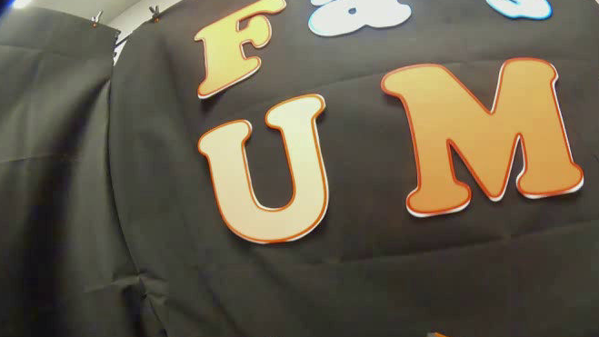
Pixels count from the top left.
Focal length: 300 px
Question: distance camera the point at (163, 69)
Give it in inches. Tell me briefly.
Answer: Estimated at 32.6 inches.

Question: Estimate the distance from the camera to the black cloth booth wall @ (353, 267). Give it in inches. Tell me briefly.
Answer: Somewhere near 22.0 inches.

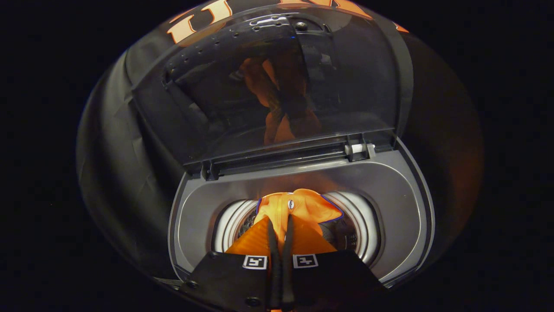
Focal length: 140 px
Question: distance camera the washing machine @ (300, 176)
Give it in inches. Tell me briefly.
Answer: Estimated at 7.0 inches.

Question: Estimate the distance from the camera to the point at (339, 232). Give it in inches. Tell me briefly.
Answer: Somewhere near 6.4 inches.

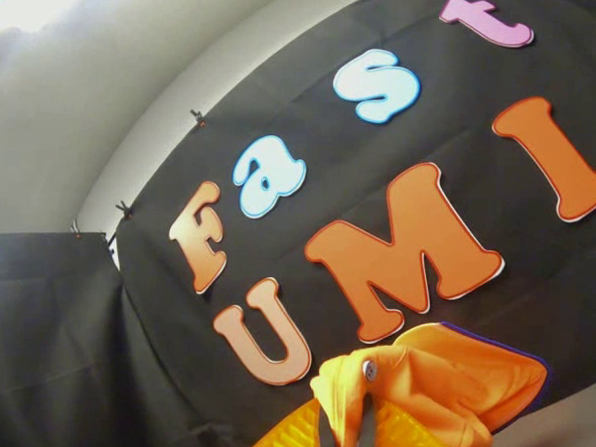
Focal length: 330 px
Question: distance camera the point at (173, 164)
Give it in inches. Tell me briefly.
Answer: Estimated at 50.6 inches.

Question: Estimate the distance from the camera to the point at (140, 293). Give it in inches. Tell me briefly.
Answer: Somewhere near 45.7 inches.

